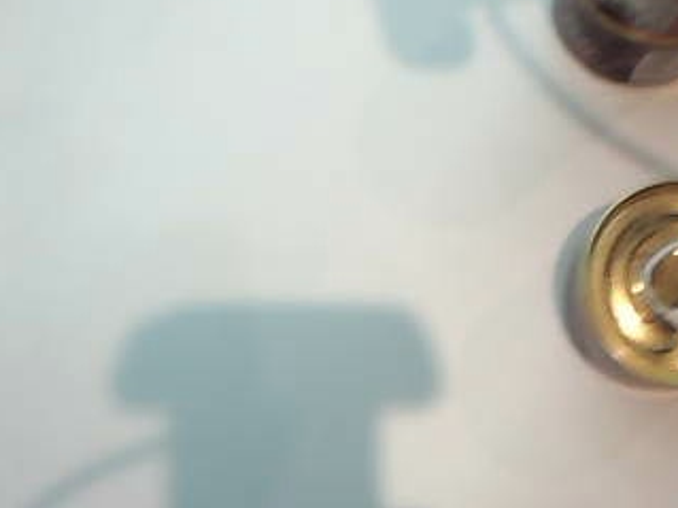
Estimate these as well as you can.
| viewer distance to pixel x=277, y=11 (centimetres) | 30 |
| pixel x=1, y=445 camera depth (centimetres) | 28 |
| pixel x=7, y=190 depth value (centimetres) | 30 |
